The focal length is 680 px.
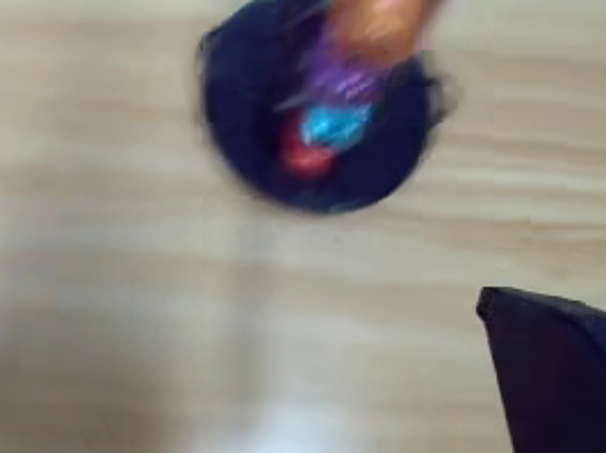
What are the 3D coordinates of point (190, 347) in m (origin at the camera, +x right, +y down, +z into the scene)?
(-0.050, 0.053, 0.293)

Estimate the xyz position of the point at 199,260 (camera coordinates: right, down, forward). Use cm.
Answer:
(-4.7, 1.5, 30.4)

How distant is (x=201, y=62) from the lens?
0.33 metres

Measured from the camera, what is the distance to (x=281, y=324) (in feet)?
0.99

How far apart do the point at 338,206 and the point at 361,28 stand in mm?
123

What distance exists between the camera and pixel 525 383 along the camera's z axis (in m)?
0.11

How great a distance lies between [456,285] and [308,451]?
10.3 centimetres

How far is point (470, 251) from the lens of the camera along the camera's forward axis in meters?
0.33

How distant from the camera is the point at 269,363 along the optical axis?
0.975 feet

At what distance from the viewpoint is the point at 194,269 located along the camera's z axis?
0.994ft

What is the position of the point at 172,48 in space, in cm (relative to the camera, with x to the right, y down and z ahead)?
(-6.2, -8.3, 33.1)

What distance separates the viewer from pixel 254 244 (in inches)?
12.24

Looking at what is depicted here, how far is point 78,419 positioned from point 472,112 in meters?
0.23

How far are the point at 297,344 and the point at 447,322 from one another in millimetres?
70

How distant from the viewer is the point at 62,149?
12.13 inches

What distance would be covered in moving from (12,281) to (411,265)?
0.593ft

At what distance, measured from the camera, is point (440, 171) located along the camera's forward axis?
336 millimetres

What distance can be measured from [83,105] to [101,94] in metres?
0.01
